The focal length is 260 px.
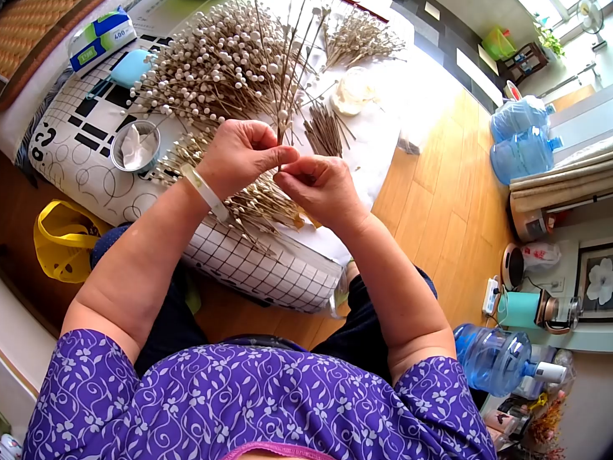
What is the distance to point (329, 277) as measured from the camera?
0.40 m

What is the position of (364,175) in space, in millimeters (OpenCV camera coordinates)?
(103, -95, 436)

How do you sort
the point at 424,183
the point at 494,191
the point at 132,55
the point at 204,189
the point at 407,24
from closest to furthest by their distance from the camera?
the point at 204,189
the point at 132,55
the point at 407,24
the point at 424,183
the point at 494,191

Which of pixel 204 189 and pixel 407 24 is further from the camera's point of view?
pixel 407 24

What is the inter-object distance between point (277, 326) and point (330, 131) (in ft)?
1.98

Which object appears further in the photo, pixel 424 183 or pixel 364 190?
pixel 424 183

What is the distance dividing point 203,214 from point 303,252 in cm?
17.4

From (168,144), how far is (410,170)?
0.90 meters

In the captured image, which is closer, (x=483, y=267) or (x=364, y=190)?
(x=364, y=190)

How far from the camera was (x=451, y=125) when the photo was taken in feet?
3.61

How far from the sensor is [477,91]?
51.74 inches

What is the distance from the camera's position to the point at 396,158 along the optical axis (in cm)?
93.8

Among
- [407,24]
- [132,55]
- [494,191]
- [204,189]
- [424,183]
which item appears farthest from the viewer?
[494,191]

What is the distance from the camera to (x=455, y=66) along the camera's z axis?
124.3 centimetres

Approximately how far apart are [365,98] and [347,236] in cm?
25.2

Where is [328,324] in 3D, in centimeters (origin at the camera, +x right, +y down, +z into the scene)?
(7.7, 31.4, 80.3)

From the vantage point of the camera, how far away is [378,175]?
0.45 metres

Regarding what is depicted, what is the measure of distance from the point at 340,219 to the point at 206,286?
0.56 metres

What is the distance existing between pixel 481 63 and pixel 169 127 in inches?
96.33

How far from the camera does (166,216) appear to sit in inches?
8.75

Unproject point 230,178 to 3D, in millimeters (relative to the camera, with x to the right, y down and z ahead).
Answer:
(-75, -50, 240)

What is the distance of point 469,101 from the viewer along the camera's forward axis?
119.1 cm

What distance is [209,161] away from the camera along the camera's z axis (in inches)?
9.23
